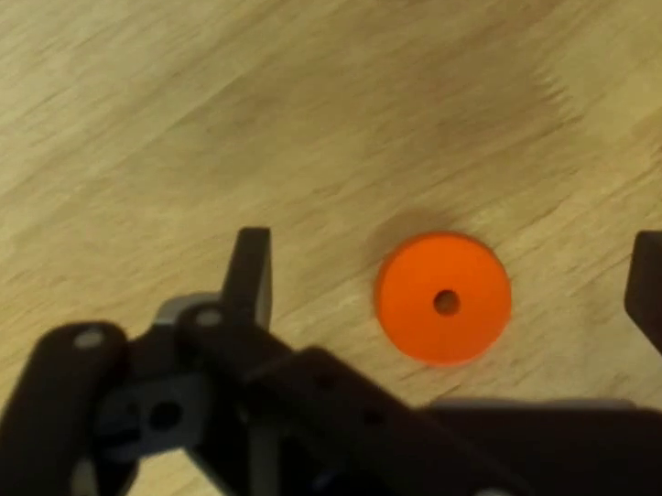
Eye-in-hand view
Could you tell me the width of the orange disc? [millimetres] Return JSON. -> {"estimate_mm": 36}
